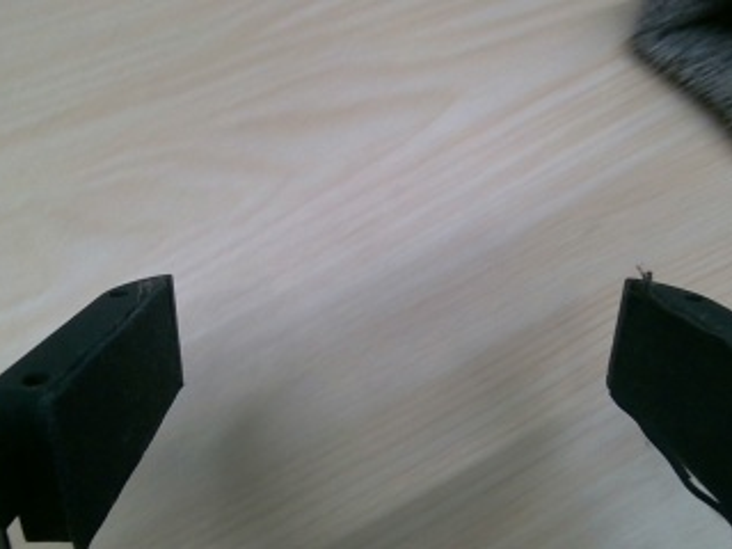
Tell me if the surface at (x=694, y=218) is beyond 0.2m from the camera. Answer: no
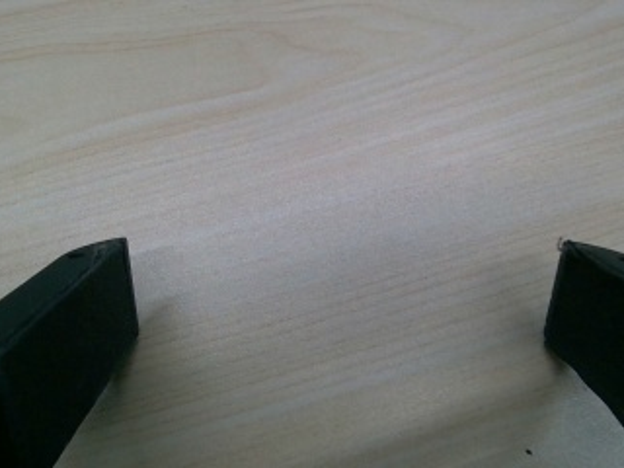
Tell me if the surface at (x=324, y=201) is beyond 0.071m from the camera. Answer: yes
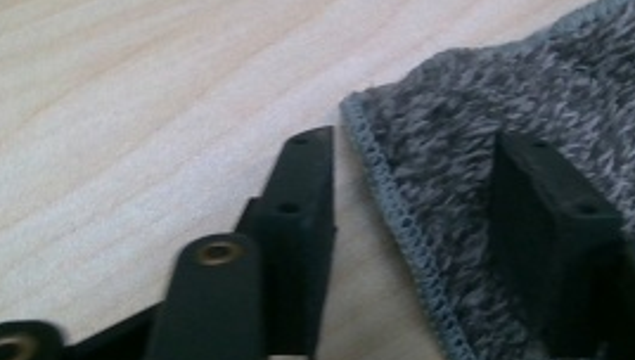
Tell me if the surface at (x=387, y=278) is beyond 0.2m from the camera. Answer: no
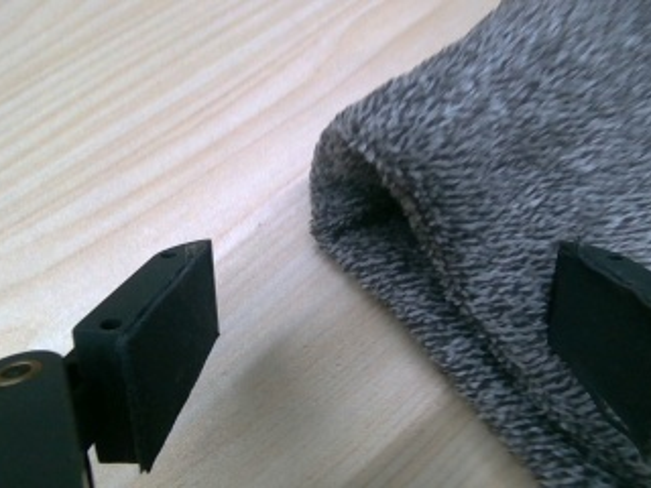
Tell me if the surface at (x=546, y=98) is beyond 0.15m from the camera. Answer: no
